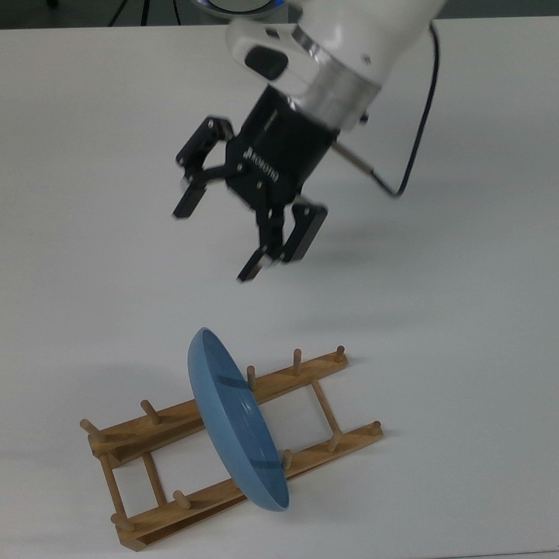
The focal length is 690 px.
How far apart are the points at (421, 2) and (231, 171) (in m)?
0.21
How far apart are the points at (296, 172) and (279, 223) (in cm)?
5.7
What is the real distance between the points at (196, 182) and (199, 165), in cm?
2.1
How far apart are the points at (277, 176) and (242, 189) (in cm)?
3.8
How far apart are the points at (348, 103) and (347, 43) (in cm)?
4.8
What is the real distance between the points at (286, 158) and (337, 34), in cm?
10.7
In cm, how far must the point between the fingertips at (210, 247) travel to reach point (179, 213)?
4.4
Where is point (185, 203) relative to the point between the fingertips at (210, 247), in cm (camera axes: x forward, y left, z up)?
-0.1, 2.4, 4.1
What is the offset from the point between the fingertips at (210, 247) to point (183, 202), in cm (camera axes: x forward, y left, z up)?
-0.6, 2.5, 4.2
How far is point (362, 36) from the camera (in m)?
0.53
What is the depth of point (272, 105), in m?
0.57
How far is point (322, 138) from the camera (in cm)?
57.6
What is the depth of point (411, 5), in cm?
51.6
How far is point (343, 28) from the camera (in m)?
0.53
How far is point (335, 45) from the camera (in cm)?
53.0
